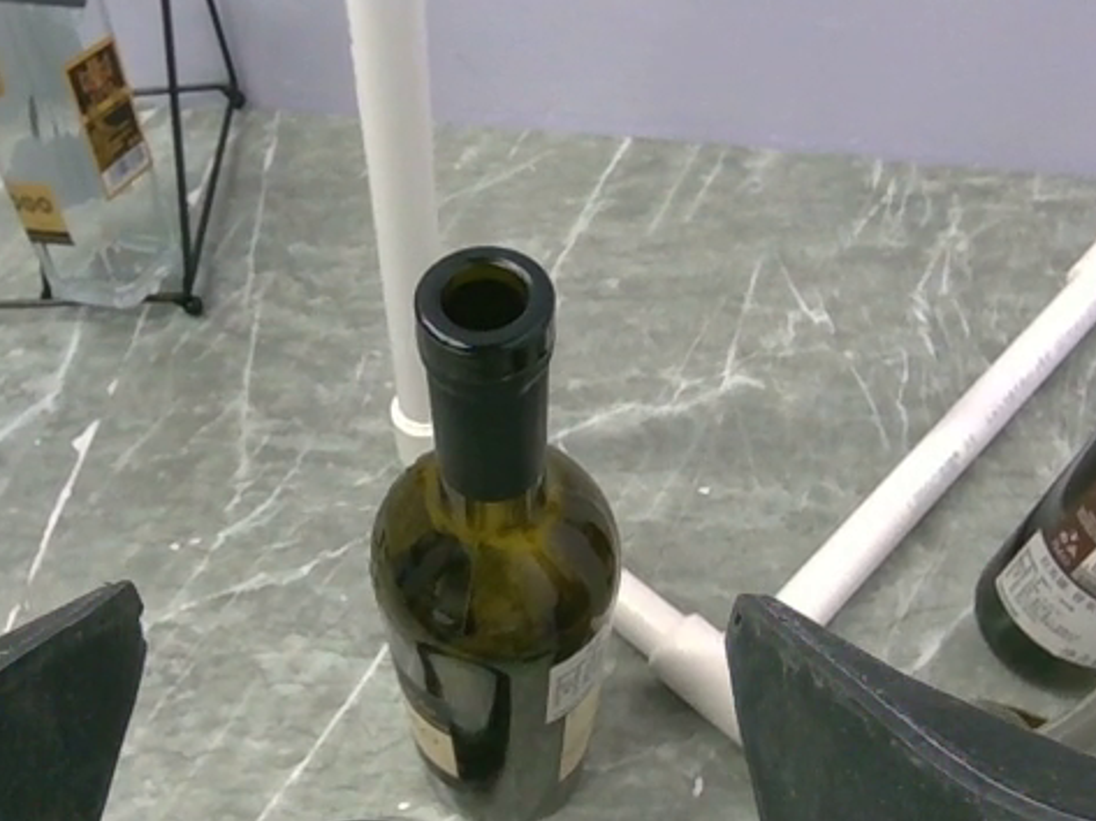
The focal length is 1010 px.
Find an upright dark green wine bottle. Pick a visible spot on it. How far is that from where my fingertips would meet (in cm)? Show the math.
Where the fingertips would meet: at (428, 613), depth ~ 14.9 cm
Upright dark green wine bottle: at (494, 608), depth ~ 27.0 cm
Forward = object depth - fingertip depth = 27.0 - 14.9 = 12.1 cm
Right of the fingertips ~ 1.3 cm
Down from the fingertips ~ 1.4 cm
Distance = sqrt(forward**2 + right**2 + down**2) = sqrt(12.1**2 + 1.3**2 + 1.4**2) = 12.2 cm
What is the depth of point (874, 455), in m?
0.526
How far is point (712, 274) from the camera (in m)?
0.598
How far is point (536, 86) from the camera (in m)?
0.652
